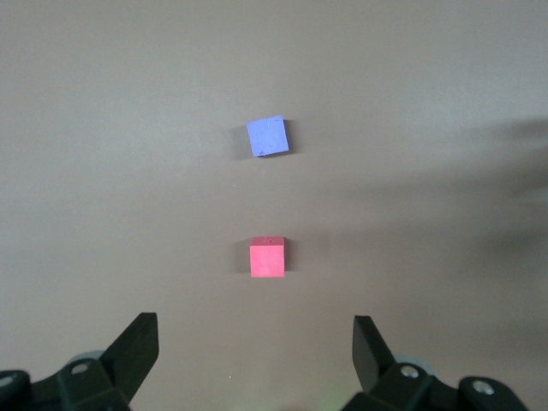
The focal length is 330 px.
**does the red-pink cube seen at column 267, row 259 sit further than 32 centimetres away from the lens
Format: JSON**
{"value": true}

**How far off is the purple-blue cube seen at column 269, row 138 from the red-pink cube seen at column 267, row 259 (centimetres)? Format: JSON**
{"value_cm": 21.1}

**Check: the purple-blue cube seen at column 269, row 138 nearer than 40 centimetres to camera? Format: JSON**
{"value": false}

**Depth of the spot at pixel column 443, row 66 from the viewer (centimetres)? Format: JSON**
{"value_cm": 58.6}

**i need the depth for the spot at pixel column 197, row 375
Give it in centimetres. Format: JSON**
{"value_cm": 70.0}

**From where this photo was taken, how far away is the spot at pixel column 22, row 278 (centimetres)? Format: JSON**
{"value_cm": 67.3}

